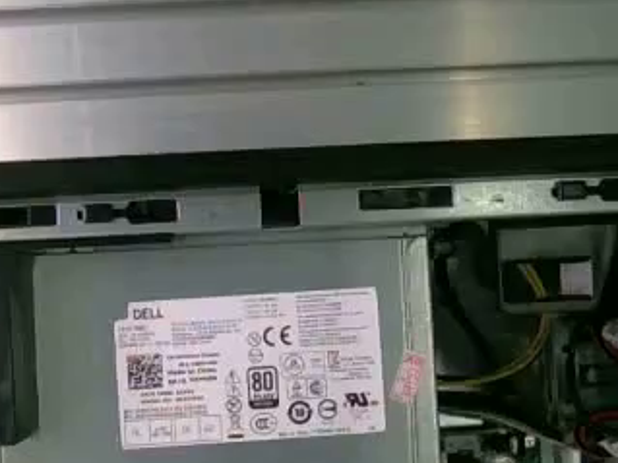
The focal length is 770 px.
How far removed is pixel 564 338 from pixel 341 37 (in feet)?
0.594

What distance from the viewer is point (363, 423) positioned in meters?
0.226

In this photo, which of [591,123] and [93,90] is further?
[591,123]

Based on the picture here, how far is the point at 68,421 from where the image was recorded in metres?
0.213

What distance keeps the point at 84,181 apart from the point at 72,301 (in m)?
0.036

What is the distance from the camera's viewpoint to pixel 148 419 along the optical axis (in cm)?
21.7

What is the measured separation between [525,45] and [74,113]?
0.231 metres

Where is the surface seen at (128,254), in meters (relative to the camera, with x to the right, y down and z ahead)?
(-0.052, 0.007, 0.219)

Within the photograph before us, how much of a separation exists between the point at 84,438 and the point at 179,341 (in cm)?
3.9

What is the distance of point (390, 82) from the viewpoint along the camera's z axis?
15.76 inches

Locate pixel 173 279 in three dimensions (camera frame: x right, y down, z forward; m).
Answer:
(-0.040, 0.014, 0.221)

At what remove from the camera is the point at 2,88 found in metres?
0.372

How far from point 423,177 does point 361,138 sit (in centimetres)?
17.4

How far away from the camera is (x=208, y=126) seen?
1.262 ft

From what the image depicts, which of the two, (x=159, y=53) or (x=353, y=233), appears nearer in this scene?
(x=353, y=233)

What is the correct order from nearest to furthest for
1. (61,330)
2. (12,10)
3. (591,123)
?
(61,330) < (12,10) < (591,123)

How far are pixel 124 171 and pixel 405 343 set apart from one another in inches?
3.76

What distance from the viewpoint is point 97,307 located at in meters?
0.217

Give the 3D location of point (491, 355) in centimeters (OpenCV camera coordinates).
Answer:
(8.9, 6.2, 38.9)

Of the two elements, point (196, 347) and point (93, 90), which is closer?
point (196, 347)

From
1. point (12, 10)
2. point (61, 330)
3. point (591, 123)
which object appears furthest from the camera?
point (591, 123)

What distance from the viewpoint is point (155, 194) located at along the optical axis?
213 millimetres

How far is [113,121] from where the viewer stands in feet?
1.240
